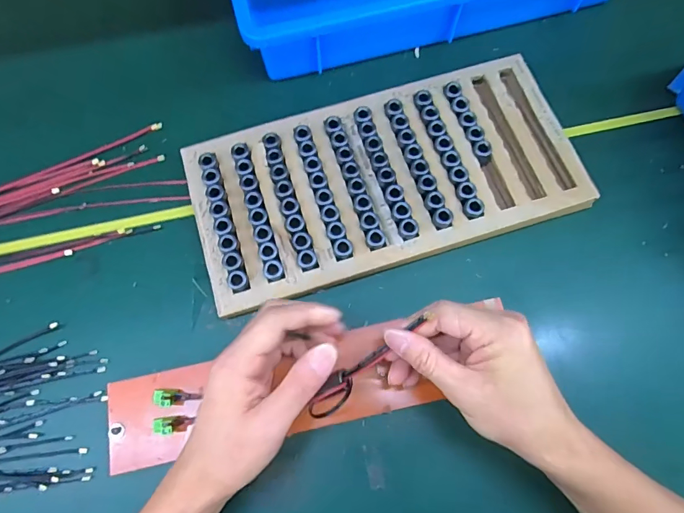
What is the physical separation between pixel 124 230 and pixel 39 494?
0.228 m

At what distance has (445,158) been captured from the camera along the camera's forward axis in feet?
1.302

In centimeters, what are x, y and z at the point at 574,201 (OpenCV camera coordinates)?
(21.0, -5.0, 38.0)

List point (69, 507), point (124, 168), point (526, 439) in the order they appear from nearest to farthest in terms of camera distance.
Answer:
point (526, 439)
point (69, 507)
point (124, 168)

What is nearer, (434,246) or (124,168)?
(434,246)

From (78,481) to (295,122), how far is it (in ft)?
1.186

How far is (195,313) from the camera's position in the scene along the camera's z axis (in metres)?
0.389

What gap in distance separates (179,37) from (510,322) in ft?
1.721

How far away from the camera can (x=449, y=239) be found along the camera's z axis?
0.381 metres

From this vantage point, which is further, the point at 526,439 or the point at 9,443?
the point at 9,443

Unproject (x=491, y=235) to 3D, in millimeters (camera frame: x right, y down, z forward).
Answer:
(135, -19, 383)

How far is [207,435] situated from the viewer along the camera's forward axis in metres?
0.276

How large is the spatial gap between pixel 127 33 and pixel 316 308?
47.3 centimetres

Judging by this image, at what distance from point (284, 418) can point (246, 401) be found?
27mm

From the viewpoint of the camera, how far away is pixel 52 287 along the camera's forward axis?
397 mm

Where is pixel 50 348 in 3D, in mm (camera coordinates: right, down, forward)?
(-257, 81, 377)

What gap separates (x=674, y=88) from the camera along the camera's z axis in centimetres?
42.1

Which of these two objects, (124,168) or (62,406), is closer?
(62,406)

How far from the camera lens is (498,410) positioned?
0.263 meters

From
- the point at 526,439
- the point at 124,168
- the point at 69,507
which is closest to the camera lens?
the point at 526,439

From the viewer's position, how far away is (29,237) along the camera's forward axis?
417 mm

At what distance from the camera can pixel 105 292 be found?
39.4cm

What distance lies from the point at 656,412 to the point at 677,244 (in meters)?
0.153
